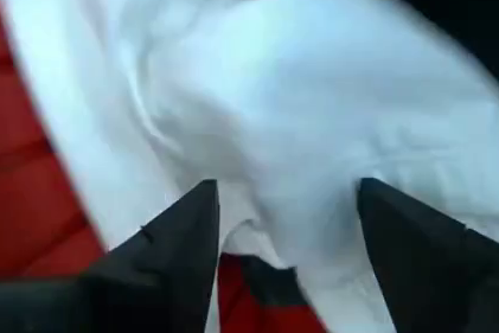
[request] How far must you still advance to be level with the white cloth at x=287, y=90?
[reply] 0.8 cm
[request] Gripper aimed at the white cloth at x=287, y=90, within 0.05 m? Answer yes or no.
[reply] yes
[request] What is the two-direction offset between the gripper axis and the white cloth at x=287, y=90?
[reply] left by 0.2 cm, up by 3.1 cm
